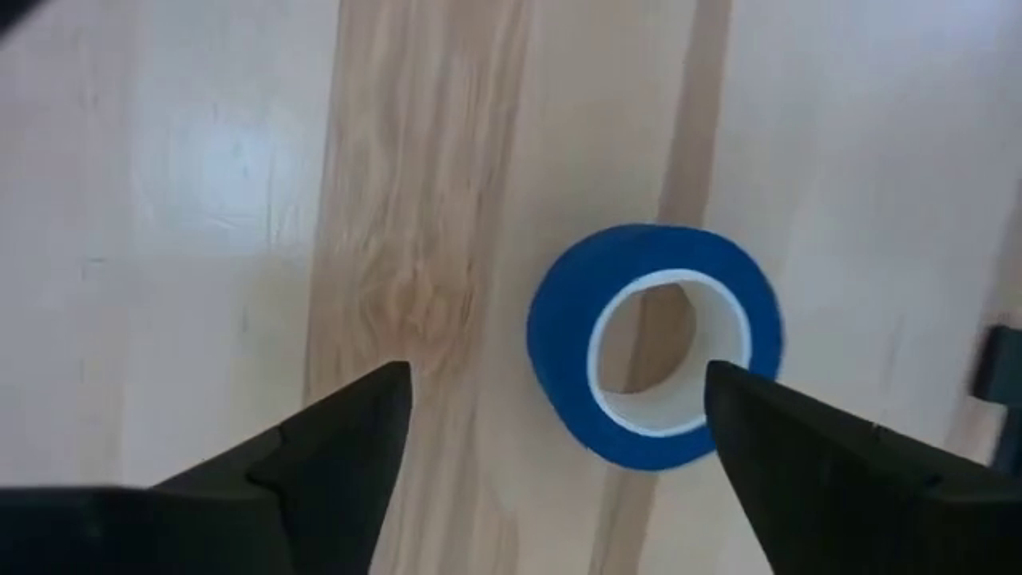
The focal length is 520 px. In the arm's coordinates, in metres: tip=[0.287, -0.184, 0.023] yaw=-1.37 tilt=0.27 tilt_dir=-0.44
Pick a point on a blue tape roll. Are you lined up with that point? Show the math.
Blue tape roll: at (562, 364)
Going straight down, the gripper lands at: (541, 357)
Offset right in the image ≈ 0.005 m
Offset up in the image ≈ -0.001 m
Image right, in the arm's axes = (cos(yaw), sin(yaw)) = (cos(-1.37), sin(-1.37)) = (0.199, -0.980)
Image up, in the arm's axes = (-sin(yaw), cos(yaw)) = (0.980, 0.199)
Move = offset right · image right + offset up · image up = 0.005 · (0.199, -0.980) + (-0.001) · (0.980, 0.199) = (0.000, -0.005) m
New position = tip + move = (0.287, -0.184) + (0.000, -0.005) = (0.287, -0.189) m
Distance to move = √(0.000² + (-0.005)²) = 0.005 m
Lined up (within 0.02 m)? 0.005 < 0.02, so yes
